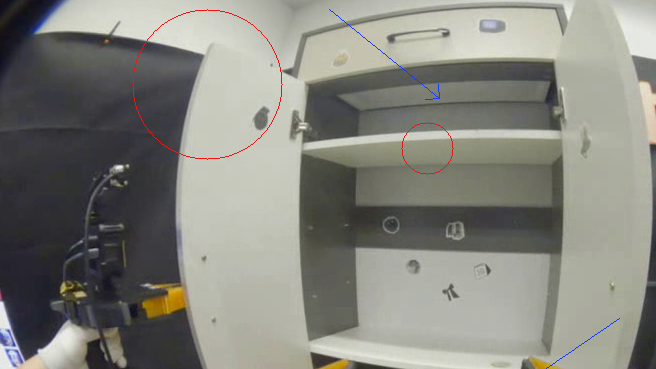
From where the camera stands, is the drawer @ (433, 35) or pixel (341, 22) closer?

drawer @ (433, 35)

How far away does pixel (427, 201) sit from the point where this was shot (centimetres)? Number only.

81.3

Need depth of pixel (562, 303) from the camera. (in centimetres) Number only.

34.0

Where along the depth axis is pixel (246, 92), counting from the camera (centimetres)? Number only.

50.3

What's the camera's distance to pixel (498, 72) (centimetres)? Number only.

50.4

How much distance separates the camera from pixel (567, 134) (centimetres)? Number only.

36.8

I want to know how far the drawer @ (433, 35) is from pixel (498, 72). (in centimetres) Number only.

14.4

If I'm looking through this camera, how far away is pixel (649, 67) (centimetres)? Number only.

67.2

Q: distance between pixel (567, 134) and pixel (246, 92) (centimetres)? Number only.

50.2

